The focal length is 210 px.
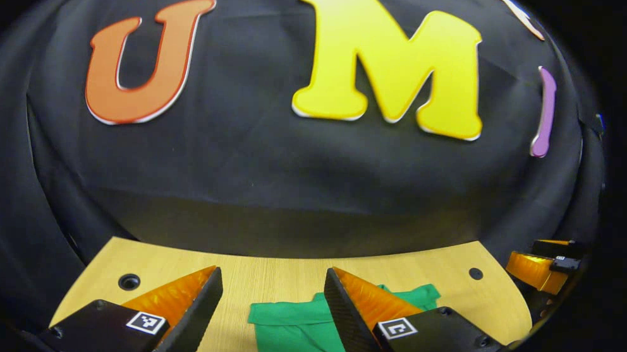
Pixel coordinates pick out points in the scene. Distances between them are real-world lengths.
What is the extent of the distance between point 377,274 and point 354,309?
33.5cm

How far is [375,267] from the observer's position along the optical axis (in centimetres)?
38.2

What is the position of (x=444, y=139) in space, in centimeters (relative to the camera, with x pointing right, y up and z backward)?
(23.7, 7.8, -30.2)

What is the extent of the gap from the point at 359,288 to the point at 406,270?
0.369 meters

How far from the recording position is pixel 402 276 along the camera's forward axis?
1.196 feet

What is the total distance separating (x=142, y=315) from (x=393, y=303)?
0.420 feet

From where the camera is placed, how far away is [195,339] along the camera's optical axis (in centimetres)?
5.4

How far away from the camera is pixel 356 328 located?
0.223ft

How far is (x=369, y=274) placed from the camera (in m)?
0.359

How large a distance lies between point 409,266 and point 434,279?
83 millimetres

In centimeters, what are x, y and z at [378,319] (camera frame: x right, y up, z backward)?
(3.7, -7.8, -7.3)

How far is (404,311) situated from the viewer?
77mm

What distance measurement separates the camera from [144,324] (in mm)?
35

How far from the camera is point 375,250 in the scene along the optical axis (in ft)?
1.342

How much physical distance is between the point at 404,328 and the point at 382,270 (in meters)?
0.376

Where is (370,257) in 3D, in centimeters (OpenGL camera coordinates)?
(13.6, -20.5, -41.5)

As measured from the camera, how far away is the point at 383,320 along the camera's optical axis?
2.80 inches

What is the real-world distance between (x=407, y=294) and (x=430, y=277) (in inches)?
4.08
